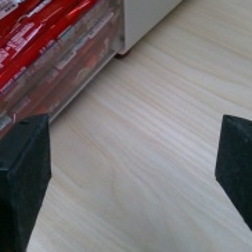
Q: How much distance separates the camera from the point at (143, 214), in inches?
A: 7.5 inches.
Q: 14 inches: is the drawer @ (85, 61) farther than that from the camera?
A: No.
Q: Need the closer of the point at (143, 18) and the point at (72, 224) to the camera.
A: The point at (72, 224).
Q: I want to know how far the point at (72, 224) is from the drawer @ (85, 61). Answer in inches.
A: 4.3 inches.
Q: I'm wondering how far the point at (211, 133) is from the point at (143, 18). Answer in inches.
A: 4.0 inches.
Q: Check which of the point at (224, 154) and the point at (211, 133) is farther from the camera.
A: The point at (211, 133).
